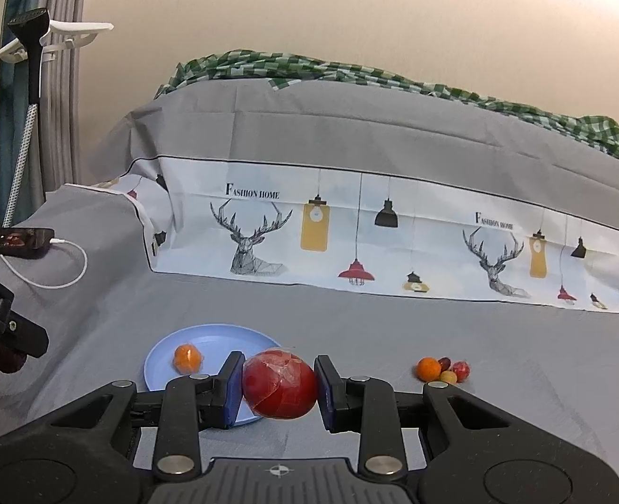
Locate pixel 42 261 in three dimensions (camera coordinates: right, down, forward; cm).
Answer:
(-35.9, 0.5, 37.9)

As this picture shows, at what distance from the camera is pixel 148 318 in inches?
21.36

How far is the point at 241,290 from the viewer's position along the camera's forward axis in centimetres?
67.8

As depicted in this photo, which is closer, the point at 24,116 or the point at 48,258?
the point at 48,258

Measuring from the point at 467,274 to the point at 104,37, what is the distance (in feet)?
4.284

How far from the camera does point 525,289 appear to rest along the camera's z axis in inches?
30.72

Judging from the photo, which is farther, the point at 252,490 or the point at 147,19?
the point at 147,19

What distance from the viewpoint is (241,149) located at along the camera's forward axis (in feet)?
2.643

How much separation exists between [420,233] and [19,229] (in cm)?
81.1

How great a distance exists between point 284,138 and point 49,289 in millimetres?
602

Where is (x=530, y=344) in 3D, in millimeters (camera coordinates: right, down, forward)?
(437, 169, 575)

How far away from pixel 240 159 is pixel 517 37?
940 mm

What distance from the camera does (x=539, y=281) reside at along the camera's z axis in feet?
2.614

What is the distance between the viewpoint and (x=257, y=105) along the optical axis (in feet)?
2.615

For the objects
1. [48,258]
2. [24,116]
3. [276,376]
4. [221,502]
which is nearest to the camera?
[221,502]

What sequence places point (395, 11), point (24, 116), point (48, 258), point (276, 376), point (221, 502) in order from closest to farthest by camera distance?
point (221, 502) → point (276, 376) → point (48, 258) → point (24, 116) → point (395, 11)

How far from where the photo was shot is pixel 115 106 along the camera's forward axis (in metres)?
0.959

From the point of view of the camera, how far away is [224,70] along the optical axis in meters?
0.827

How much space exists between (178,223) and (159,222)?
5.4 centimetres

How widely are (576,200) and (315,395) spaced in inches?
40.82

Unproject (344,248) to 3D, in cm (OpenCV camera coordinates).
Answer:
(8.1, -0.9, 80.7)

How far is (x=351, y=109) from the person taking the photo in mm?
794

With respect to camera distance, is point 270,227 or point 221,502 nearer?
point 221,502
